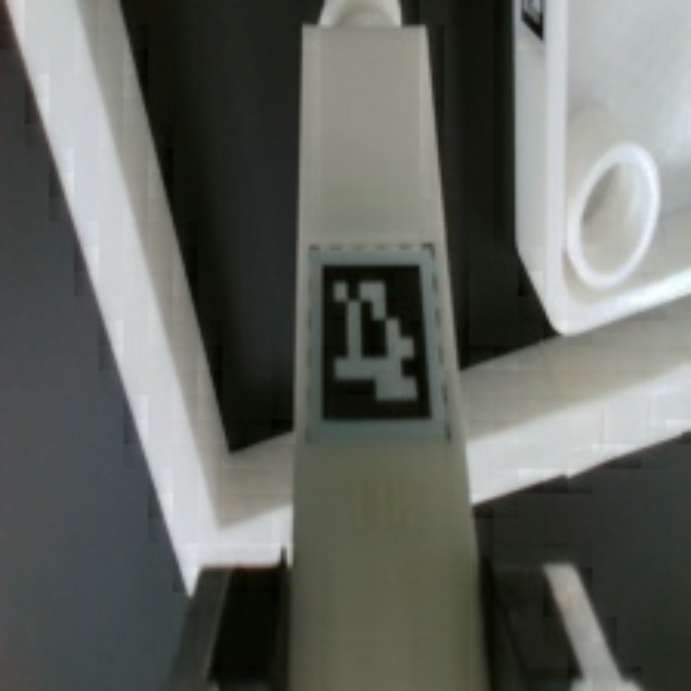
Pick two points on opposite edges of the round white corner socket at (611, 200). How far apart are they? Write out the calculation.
Real size ≈ 3.4 cm
Edge pixels: (570, 199), (659, 202)
Apparent size = sqrt((659 - 570)^2 + (202 - 199)^2) = 89 px
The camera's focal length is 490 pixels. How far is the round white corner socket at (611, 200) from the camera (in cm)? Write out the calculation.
Distance = focal length * real size / apparent size = 490 * 3.4 / 89 = 18.7 cm
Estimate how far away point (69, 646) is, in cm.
27.5
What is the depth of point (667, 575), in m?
0.28
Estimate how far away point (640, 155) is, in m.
0.17
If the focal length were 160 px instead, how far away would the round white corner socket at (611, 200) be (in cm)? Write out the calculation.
Distance = focal length * real size / apparent size = 160 * 3.4 / 89 = 6.1 cm
